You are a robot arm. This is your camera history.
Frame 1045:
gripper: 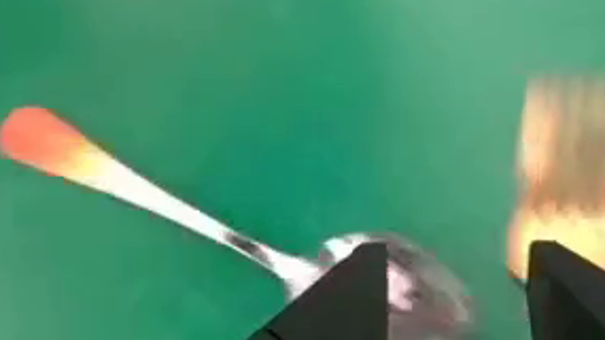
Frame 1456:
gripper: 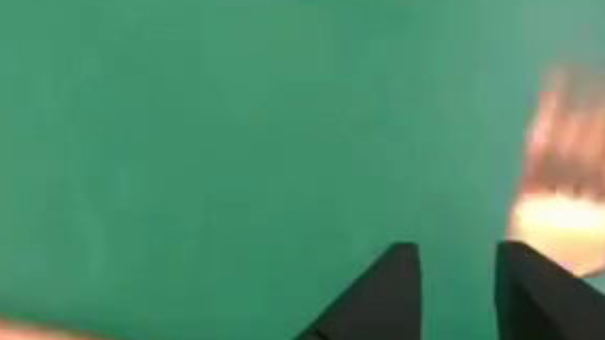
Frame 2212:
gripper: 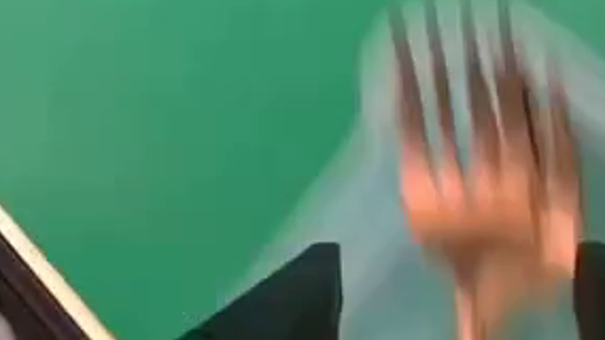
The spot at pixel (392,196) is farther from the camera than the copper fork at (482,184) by 6.2 centimetres.
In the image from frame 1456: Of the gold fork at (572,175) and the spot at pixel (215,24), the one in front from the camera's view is the gold fork at (572,175).
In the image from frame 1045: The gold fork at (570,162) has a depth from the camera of 16.0 centimetres.
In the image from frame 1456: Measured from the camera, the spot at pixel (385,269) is 9.3 centimetres away.
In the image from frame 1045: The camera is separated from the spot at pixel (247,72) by 21.6 centimetres.
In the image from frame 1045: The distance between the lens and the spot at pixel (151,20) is 24.5 centimetres.
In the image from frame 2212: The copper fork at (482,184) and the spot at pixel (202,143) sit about 12.1 centimetres from each other.
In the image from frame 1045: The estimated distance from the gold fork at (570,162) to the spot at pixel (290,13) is 10.3 centimetres.
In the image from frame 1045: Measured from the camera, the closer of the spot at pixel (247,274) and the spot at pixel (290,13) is the spot at pixel (247,274).
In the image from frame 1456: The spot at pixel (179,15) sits 18.6 centimetres from the camera.
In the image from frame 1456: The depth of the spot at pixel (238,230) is 17.2 centimetres.
